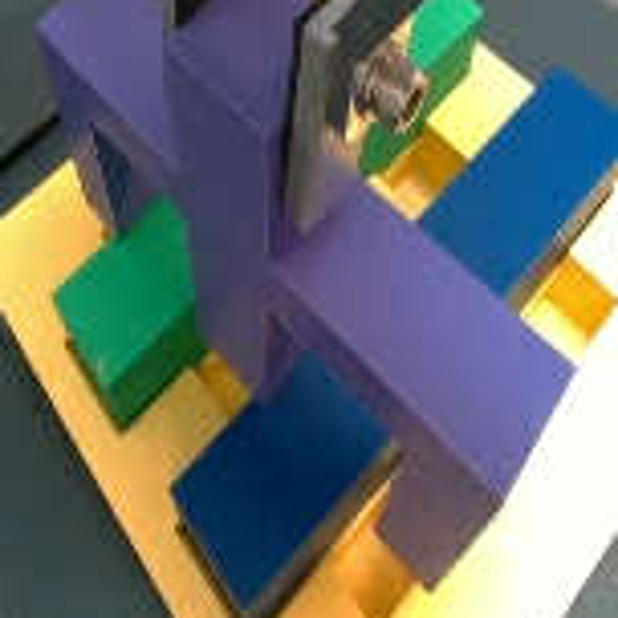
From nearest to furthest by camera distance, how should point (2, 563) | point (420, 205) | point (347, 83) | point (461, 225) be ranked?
point (347, 83) < point (461, 225) < point (2, 563) < point (420, 205)

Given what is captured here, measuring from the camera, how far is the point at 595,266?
267 millimetres

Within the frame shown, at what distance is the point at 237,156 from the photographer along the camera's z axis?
134 millimetres

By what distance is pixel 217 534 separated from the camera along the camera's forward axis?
0.19m

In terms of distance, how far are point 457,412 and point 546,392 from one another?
2.0 cm

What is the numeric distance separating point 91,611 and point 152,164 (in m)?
0.16

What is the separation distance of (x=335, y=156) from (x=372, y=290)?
3.2 cm

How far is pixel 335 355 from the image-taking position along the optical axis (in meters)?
0.15

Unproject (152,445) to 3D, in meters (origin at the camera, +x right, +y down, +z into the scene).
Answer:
(-0.057, 0.037, 0.230)

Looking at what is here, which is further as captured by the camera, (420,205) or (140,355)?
(420,205)

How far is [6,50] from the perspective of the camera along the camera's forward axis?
329 mm

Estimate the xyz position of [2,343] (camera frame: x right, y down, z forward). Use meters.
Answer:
(-0.152, 0.013, 0.300)

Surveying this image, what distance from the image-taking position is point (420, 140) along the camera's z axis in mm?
300

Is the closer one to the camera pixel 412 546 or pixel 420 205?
pixel 412 546

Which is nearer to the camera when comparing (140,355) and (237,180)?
(237,180)

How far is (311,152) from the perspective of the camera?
122 millimetres

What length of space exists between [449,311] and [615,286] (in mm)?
142

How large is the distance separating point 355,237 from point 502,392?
4.2 centimetres

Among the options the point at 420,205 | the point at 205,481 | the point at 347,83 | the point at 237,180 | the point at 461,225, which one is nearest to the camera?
the point at 347,83

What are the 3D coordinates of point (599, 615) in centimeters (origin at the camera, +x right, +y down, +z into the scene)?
(11.1, 8.9, 27.0)

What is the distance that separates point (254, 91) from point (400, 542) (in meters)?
0.11

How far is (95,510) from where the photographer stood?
0.27 m

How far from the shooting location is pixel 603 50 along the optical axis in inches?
15.25
